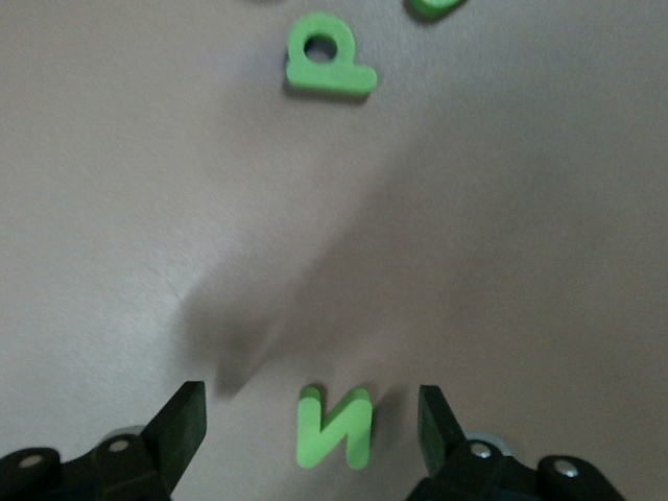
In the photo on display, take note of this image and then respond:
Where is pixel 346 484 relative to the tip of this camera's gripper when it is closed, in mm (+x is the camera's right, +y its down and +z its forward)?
(14, 38, 11)

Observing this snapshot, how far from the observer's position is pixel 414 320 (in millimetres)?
166

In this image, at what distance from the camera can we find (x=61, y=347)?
15.9cm

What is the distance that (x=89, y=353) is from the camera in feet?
0.52

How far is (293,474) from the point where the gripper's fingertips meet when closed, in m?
0.03

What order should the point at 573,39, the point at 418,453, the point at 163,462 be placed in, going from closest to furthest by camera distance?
the point at 163,462 → the point at 573,39 → the point at 418,453

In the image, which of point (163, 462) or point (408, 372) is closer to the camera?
point (163, 462)

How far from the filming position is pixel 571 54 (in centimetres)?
15.4

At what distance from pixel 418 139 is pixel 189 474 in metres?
0.17

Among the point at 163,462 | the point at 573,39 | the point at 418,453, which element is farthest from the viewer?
the point at 418,453

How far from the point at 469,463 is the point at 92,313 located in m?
0.14

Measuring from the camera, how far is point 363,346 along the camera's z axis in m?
0.17

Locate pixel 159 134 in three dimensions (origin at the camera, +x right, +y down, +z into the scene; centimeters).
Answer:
(-6.6, -4.5, 14.9)

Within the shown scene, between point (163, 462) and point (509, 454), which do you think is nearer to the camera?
point (163, 462)

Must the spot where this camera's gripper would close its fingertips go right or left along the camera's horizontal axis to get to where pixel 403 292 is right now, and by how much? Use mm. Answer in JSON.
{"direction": "right", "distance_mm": 37}

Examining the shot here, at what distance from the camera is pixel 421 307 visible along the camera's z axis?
0.543 feet

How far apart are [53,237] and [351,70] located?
0.419 ft

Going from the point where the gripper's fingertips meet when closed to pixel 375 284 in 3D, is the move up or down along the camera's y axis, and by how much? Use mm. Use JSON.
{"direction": "up", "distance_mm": 50}

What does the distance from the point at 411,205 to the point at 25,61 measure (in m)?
0.15

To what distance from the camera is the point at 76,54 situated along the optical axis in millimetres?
143

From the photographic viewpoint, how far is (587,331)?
0.17 metres

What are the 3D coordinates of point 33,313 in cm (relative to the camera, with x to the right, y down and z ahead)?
(-11.8, 2.3, 15.6)

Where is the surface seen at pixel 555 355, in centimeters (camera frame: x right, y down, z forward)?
(9.4, 4.3, 17.2)

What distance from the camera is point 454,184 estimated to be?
0.16 metres

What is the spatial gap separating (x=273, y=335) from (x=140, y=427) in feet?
0.22

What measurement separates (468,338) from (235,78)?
0.451 ft

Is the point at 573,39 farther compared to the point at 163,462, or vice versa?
the point at 573,39
